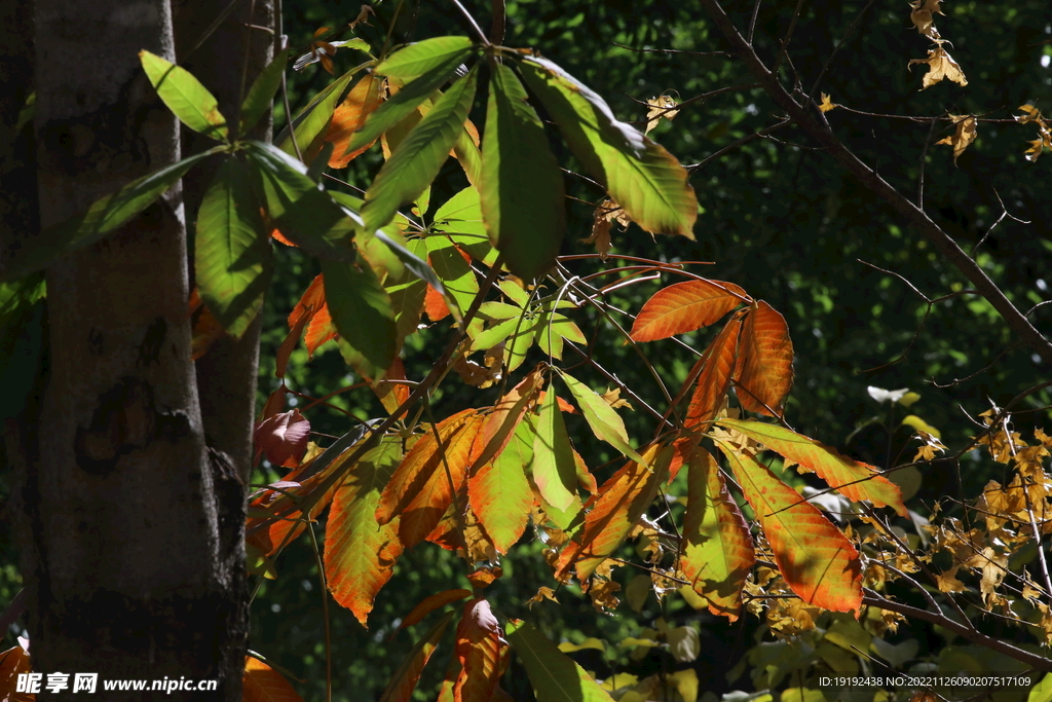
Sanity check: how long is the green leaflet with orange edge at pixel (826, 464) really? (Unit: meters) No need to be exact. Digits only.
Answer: 0.12
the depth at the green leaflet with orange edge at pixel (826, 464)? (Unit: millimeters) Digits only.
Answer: 769
